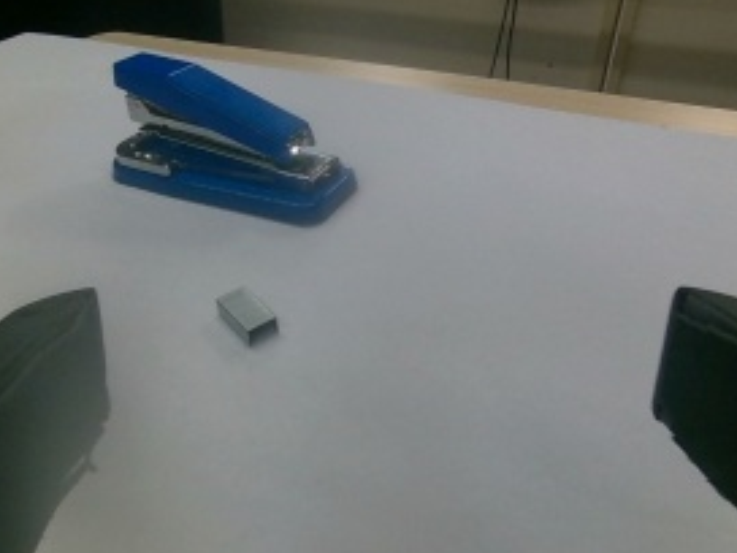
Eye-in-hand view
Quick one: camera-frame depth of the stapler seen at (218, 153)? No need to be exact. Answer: 30 cm.
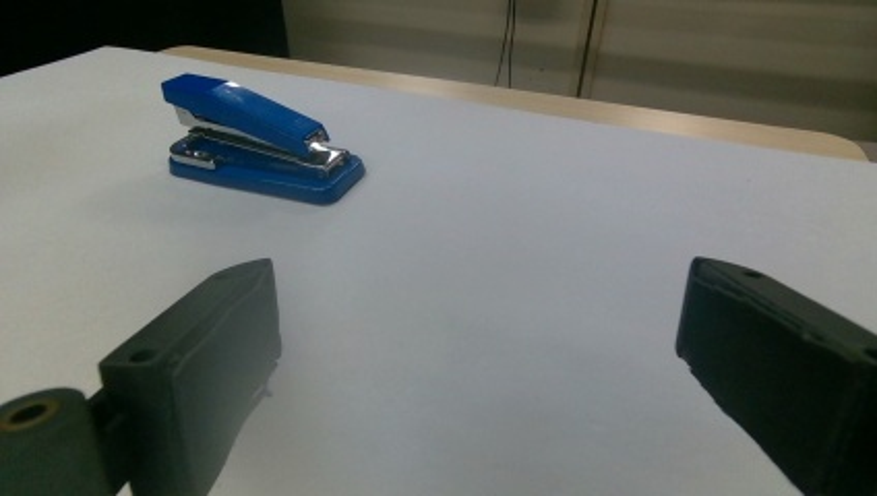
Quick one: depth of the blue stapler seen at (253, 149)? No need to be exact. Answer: 28 cm.
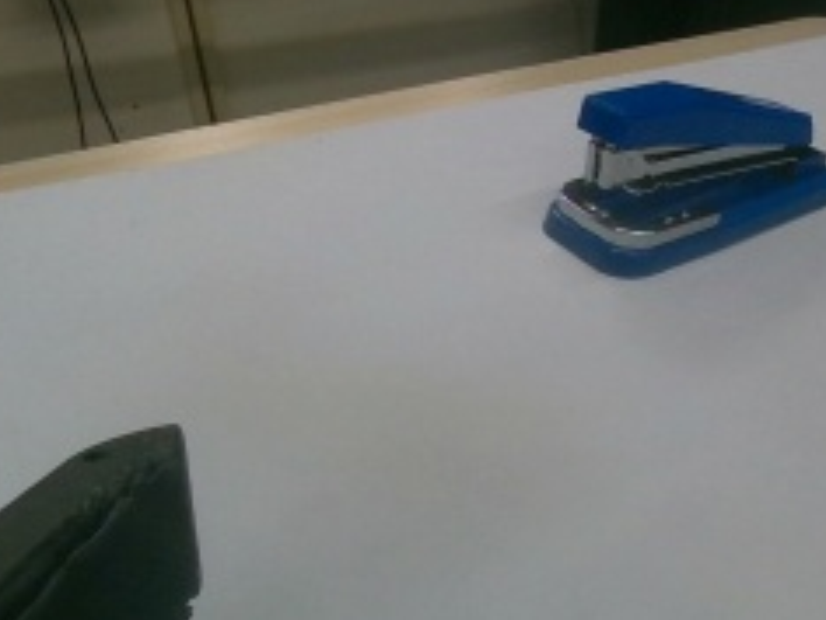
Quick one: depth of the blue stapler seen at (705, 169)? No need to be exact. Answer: 30 cm.
